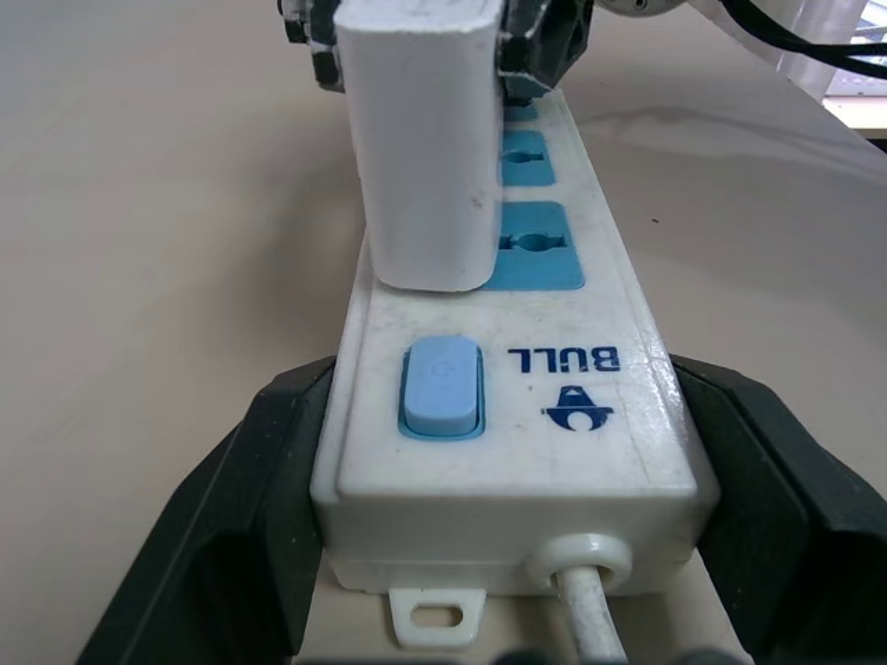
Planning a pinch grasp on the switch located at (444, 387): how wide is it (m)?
The switch located at (444, 387): about 0.012 metres.
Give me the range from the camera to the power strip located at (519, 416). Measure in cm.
8.2 centimetres, roughly.
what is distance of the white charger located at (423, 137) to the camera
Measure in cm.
The camera is 7.6 centimetres from the white charger located at (423, 137).
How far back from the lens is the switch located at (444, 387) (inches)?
Roughly 3.3 inches.
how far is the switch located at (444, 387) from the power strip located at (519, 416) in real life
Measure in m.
About 0.012 metres.
